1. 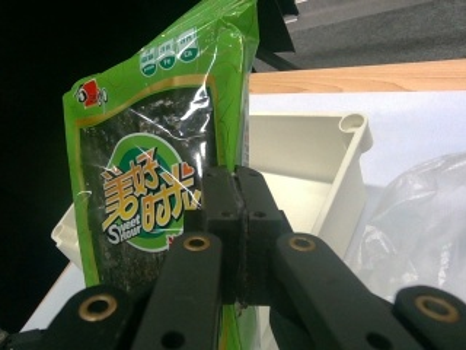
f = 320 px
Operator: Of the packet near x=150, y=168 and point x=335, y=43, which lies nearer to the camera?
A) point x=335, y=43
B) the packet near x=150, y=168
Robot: B) the packet near x=150, y=168
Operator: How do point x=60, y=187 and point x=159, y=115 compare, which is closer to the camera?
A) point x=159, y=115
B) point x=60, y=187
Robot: A) point x=159, y=115
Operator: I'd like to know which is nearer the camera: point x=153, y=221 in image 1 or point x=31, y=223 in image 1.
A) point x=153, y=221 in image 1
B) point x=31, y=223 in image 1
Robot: A) point x=153, y=221 in image 1
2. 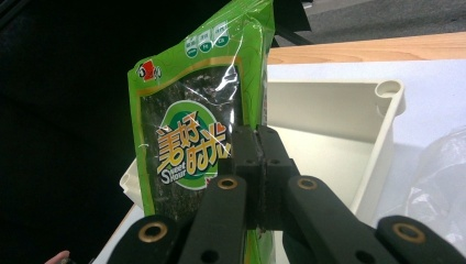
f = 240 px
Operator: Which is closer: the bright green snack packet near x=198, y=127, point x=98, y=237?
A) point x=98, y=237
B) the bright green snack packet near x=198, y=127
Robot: B) the bright green snack packet near x=198, y=127
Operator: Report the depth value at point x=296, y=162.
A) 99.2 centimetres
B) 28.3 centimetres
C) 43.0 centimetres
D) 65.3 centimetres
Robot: B) 28.3 centimetres
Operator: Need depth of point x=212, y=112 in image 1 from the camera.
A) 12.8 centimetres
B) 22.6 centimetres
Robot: A) 12.8 centimetres
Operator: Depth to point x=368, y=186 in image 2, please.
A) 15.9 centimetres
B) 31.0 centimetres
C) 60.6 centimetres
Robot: A) 15.9 centimetres
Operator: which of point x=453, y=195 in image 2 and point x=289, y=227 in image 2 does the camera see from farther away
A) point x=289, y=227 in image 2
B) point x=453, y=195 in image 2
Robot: B) point x=453, y=195 in image 2
